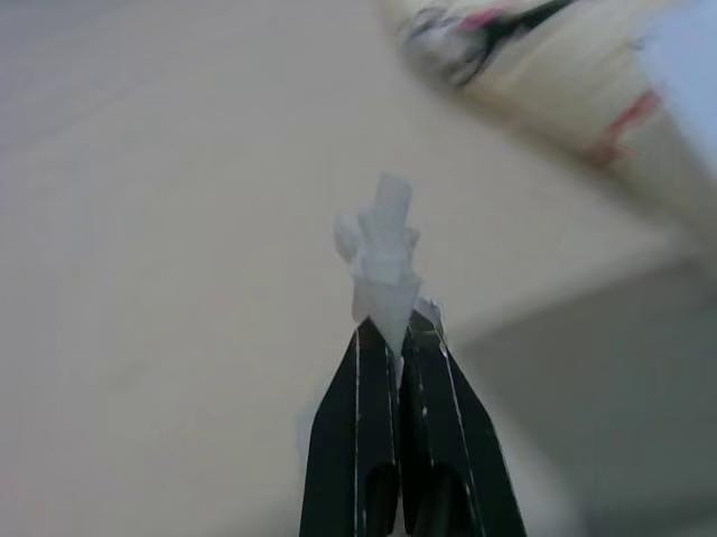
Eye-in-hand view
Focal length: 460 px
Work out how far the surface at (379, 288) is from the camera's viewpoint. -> 9.8cm
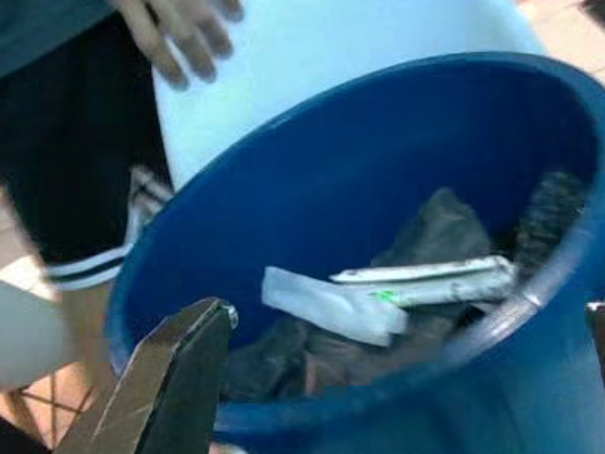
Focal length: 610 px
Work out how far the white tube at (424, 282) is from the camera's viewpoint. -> 42.6cm
